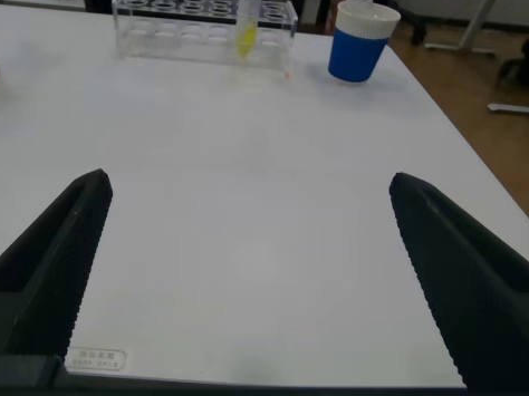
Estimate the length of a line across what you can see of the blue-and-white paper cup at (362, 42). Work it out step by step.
True span ~ 6.4 cm
Endpoints: (334, 38), (384, 46)
Apparent span = sqrt((384 - 334)**2 + (46 - 38)**2) = 51 px
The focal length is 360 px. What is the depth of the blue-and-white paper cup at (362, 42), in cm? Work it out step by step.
Distance = focal length * true span / apparent span = 360 * 6.4 / 51 = 45.2 cm
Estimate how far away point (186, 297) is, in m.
0.242
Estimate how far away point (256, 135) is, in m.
0.388
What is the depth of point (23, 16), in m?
0.584
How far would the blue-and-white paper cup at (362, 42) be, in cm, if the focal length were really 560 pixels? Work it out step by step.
Distance = focal length * true span / apparent span = 560 * 6.4 / 51 = 70.3 cm
